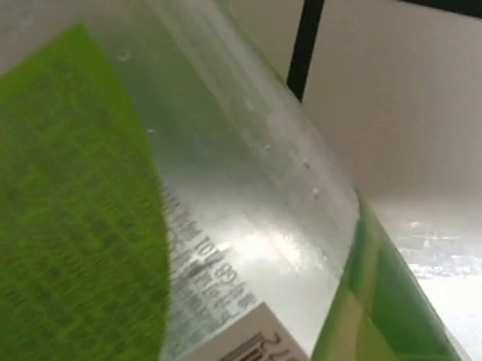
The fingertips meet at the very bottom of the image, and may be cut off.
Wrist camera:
hand lateral shift for the bottle @ (183, 336) (centimetres; positive means right): -0.9
